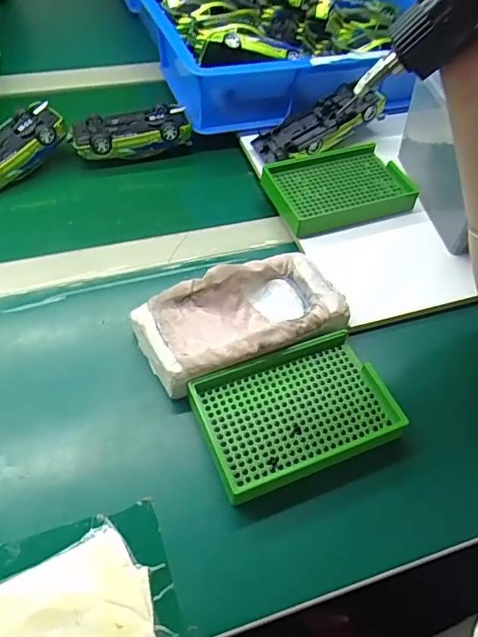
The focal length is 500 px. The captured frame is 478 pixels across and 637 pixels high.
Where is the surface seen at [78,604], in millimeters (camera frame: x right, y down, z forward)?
(-95, 168, 295)

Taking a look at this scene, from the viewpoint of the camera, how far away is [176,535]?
0.323m

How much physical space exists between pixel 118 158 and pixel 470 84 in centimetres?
39.3

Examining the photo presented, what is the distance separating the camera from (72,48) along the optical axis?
38.09 inches

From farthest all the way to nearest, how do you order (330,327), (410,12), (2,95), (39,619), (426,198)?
1. (2,95)
2. (426,198)
3. (330,327)
4. (39,619)
5. (410,12)

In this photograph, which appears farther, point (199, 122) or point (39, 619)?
point (199, 122)

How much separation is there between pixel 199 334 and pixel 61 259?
0.175 metres

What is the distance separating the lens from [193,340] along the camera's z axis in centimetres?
38.7

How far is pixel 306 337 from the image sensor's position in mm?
395

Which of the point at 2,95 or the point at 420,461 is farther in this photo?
the point at 2,95

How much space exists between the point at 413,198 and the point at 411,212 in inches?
0.61

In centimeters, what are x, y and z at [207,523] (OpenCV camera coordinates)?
(-2.1, 13.5, 32.9)

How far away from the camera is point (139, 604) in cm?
29.7

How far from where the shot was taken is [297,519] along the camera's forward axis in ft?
1.095

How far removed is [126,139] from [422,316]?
35.7 centimetres

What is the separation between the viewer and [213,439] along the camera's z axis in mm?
351

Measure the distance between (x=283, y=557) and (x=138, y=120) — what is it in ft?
1.514

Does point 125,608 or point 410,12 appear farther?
point 125,608

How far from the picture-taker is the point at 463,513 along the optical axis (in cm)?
34.5

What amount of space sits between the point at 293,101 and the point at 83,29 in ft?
1.923

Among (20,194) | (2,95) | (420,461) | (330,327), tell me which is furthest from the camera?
(2,95)

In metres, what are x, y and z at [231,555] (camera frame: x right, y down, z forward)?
(-0.005, 0.151, 0.318)

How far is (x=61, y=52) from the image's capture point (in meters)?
0.981
